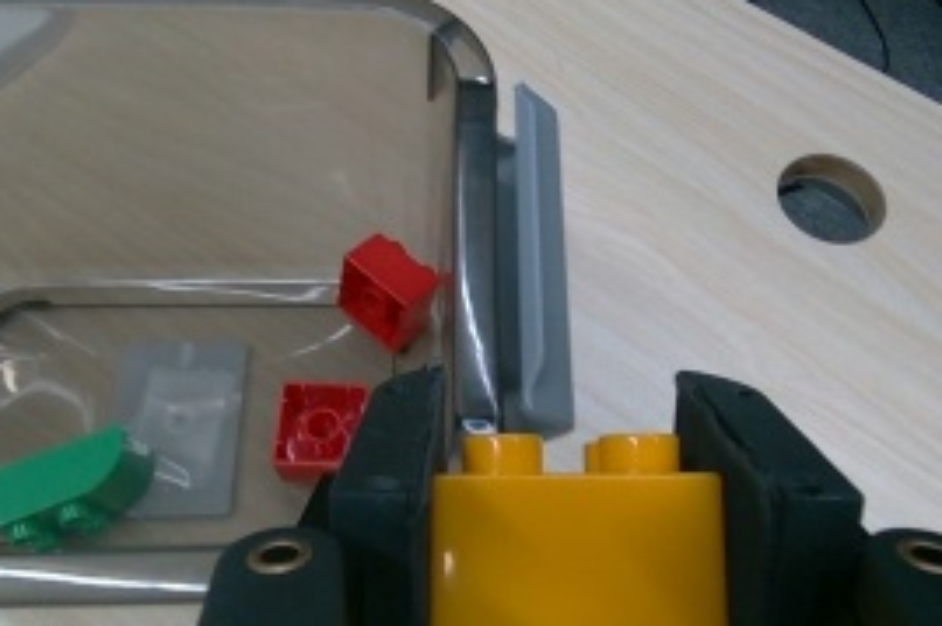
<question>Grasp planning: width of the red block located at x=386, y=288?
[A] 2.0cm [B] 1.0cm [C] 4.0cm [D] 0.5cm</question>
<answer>C</answer>
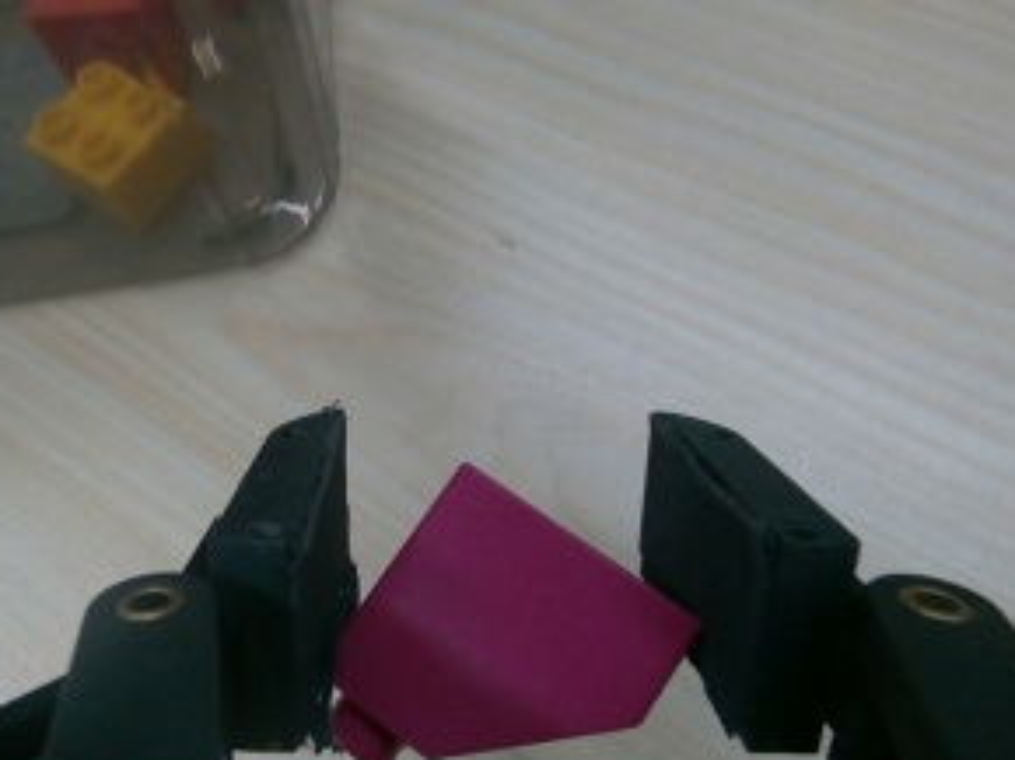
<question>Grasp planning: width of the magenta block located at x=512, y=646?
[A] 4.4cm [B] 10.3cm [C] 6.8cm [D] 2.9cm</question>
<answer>D</answer>
